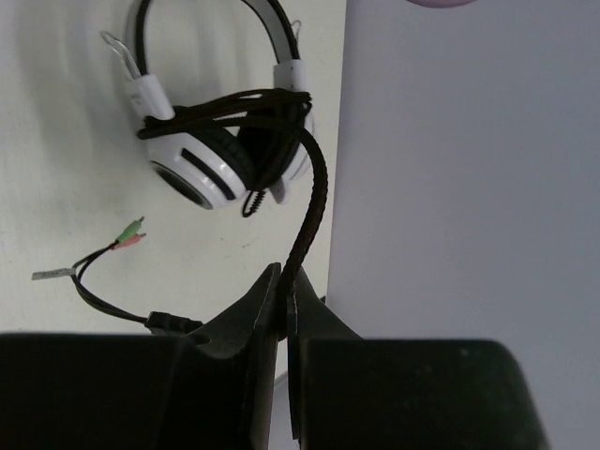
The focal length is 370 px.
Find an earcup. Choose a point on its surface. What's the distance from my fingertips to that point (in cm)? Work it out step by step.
Where the fingertips would meet: pixel (284, 271), depth ≈ 14.9 cm
Earcup: pixel (217, 140), depth ≈ 28.6 cm
Ahead = object depth - fingertip depth = 28.6 - 14.9 = 13.7 cm
Right of the fingertips ≈ -5.8 cm
Down from the fingertips ≈ -8.7 cm
Distance = sqrt(ahead^2 + right^2 + down^2) = sqrt(13.7^2 + (-5.8)^2 + (-8.7)^2) = 17.2 cm
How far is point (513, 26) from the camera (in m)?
0.477
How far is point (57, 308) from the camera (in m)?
0.342
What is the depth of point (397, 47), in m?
0.574
